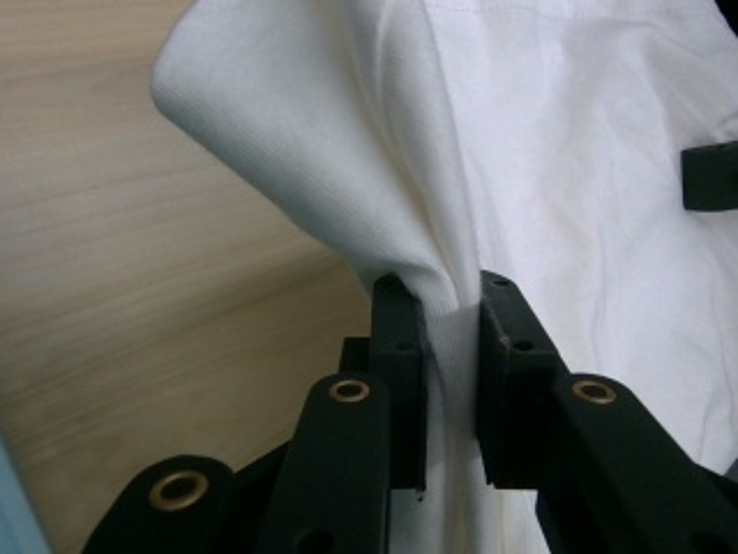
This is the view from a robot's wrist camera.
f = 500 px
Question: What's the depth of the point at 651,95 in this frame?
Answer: 176 millimeters.

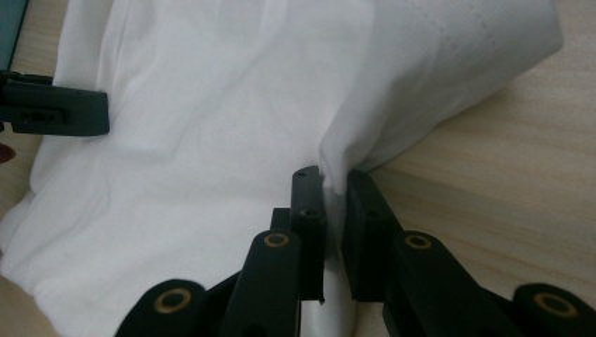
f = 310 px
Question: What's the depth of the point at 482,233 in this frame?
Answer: 89 millimeters.

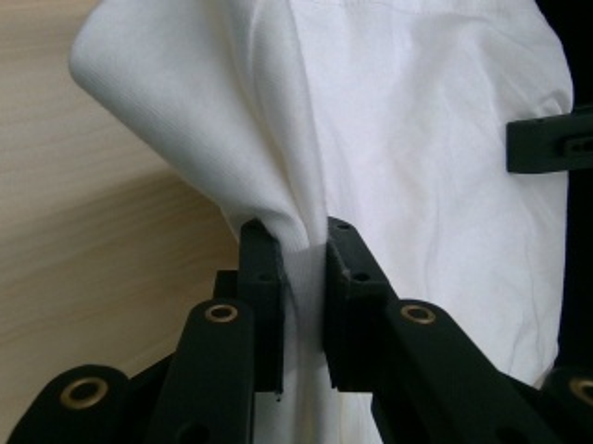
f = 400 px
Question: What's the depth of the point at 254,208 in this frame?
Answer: 91 millimeters.

